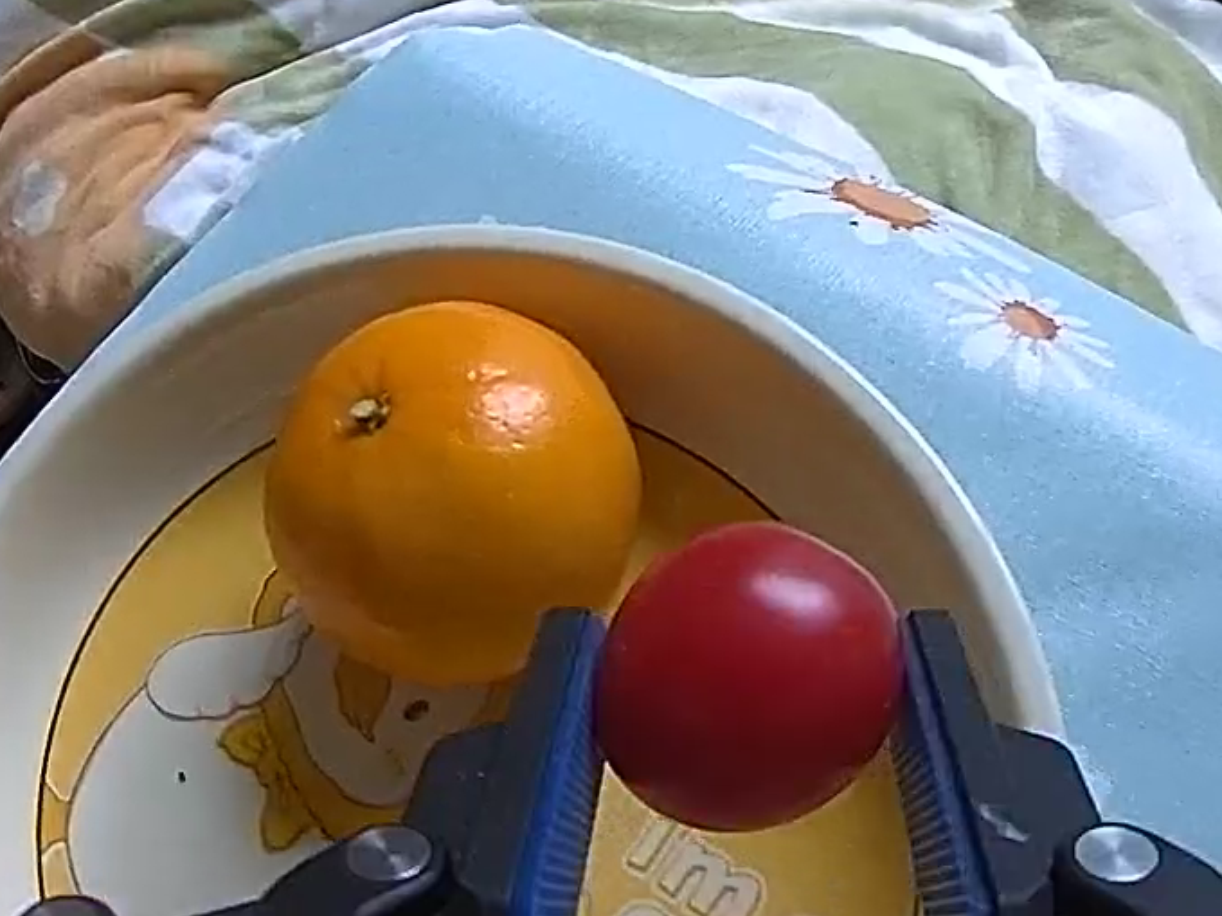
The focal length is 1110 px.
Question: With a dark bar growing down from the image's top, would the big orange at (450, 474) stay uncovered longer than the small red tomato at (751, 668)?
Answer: no

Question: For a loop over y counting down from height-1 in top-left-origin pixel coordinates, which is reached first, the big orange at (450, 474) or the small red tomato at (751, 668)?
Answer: the small red tomato

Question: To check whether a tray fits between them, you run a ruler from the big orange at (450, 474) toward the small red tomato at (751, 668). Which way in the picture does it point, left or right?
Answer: right

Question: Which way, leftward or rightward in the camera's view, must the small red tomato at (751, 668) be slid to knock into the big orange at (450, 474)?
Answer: leftward

